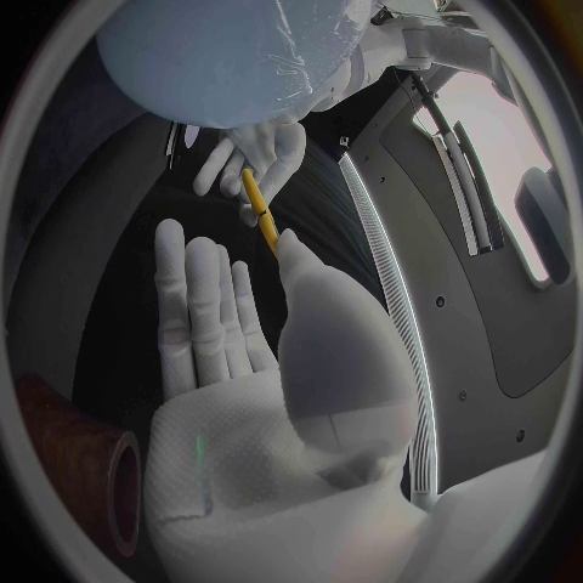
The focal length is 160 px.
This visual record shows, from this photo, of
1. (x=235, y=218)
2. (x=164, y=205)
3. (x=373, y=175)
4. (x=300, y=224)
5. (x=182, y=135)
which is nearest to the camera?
(x=182, y=135)

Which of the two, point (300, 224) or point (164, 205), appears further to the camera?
point (300, 224)

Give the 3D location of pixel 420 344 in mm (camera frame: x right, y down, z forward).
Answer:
(1134, 362, 1085)

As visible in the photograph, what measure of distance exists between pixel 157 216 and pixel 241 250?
359 mm

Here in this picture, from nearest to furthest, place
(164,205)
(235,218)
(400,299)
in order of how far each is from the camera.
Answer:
(164,205) < (235,218) < (400,299)

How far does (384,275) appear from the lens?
1498 mm

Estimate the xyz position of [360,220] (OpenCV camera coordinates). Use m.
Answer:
(0.888, -0.685, 1.800)

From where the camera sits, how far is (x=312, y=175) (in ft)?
4.651

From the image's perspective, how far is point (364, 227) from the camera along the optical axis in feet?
5.824

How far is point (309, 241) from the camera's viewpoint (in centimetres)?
98.4

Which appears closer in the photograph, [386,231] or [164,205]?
[164,205]

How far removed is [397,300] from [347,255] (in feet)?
2.095

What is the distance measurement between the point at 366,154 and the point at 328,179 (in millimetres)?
949

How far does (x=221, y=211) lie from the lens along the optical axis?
662 millimetres

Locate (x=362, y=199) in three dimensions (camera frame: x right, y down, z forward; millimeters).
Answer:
(976, -942, 1858)

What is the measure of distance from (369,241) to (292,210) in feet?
3.782

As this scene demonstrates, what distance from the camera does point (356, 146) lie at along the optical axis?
211.3cm

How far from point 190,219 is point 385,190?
2.047 metres

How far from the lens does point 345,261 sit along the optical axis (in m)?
1.197

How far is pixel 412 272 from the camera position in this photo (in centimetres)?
127.7

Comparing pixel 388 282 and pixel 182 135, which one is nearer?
pixel 182 135

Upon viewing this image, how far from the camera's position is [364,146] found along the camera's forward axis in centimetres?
196.5

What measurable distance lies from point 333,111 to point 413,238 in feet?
6.103
